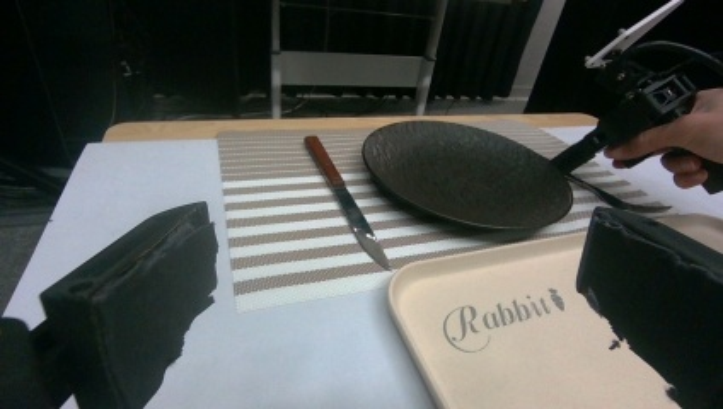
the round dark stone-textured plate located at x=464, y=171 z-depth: 0.39 m
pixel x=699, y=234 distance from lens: 0.36 m
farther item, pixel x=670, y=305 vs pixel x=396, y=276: Pixel x=396, y=276
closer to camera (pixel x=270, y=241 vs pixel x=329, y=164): Pixel x=270, y=241
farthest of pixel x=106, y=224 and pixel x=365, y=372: Pixel x=106, y=224
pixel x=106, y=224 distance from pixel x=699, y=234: 0.53 m
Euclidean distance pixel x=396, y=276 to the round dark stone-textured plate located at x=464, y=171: 0.19 m
